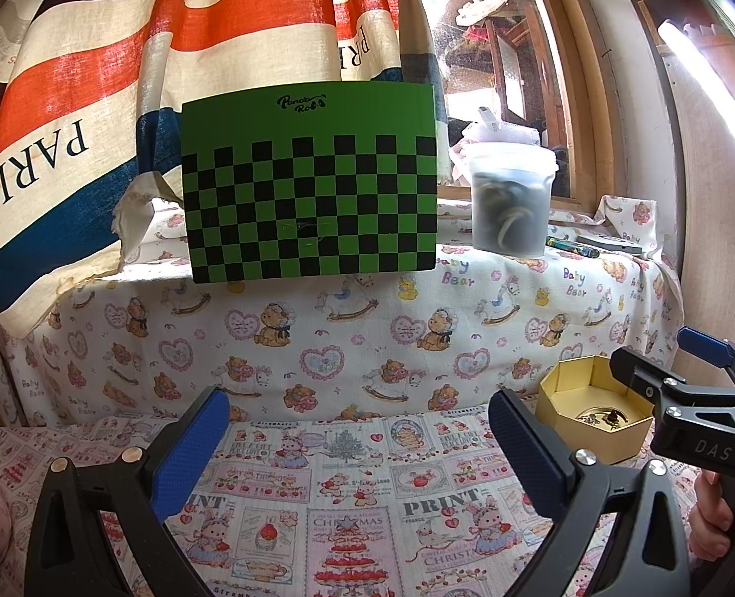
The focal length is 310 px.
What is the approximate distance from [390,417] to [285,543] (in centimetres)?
15.0

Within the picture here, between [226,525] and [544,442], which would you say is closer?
[544,442]

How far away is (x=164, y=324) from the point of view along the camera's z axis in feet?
0.714

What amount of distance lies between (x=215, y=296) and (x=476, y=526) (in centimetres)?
24.8

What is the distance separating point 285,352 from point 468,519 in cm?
18.6

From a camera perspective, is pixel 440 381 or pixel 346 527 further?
pixel 440 381

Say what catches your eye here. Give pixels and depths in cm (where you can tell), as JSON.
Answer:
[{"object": "green checkered box", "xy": [309, 187], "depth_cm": 18.0}, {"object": "striped curtain", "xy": [84, 92]}]

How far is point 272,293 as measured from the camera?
221 mm

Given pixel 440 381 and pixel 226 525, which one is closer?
pixel 226 525

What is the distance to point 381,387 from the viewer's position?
10.27 inches

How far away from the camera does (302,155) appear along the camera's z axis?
0.173 meters

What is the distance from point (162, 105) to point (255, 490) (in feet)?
1.071

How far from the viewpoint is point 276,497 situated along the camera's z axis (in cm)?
17.1

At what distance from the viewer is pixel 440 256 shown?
244 millimetres

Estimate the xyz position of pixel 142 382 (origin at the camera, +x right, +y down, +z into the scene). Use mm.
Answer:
(-217, 82, 230)

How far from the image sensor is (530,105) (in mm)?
756

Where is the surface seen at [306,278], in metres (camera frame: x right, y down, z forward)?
(-0.045, -0.015, 0.220)

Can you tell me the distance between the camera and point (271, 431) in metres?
0.239
